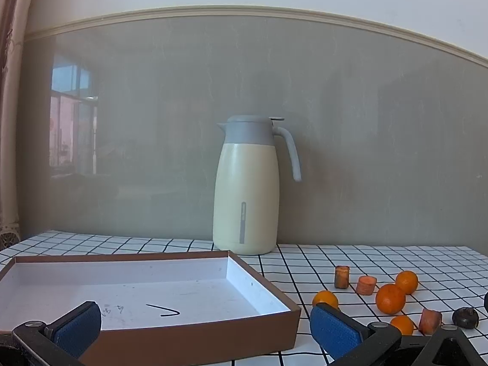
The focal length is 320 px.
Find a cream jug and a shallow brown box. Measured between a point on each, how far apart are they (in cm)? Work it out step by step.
Cream jug: at (248, 188), depth ≈ 59.6 cm
Shallow brown box: at (169, 309), depth ≈ 38.6 cm
Offset in the image plane ≈ 21.5 cm
Depth offset = 59.6 - 38.6 = 21.0 cm
Distance = √(offset in the image plane² + depth offset²) = √(21.5² + 21.0²) = 30.1 cm
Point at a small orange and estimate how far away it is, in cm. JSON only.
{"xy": [390, 298], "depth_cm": 35.9}
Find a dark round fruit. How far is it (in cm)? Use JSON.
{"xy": [466, 317], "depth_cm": 30.0}
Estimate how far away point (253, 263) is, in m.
0.579
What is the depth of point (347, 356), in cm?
7.5
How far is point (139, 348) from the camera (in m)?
0.259
